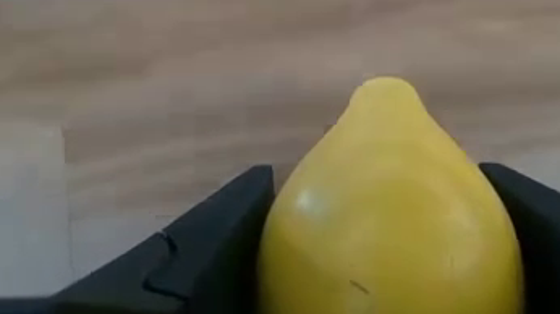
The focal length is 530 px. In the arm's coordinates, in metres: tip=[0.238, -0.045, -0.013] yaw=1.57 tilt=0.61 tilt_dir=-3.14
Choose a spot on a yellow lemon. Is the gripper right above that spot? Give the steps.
Yellow lemon: at (389, 246)
Going straight down, the gripper lands at: (385, 183)
Gap right in the picture ≈ -0.003 m
Gap up in the picture ≈ -0.011 m
Picture right, in the arm's axes = (cos(yaw), sin(yaw)) = (cos(1.57), sin(1.57)) = (0.001, 1.000)
Picture up, in the arm's axes = (-sin(yaw), cos(yaw)) = (-1.000, 0.001)
Move = gap right · picture right + gap up · picture up = -0.003 · (0.001, 1.000) + (-0.011) · (-1.000, 0.001) = (0.011, -0.003) m
Goal = tip + move = (0.238, -0.045) + (0.011, -0.003) = (0.249, -0.048) m
Distance to move = √(0.011² + (-0.003)²) = 0.011 m
Lined up (within 0.02 m)? 0.011 < 0.02, so yes
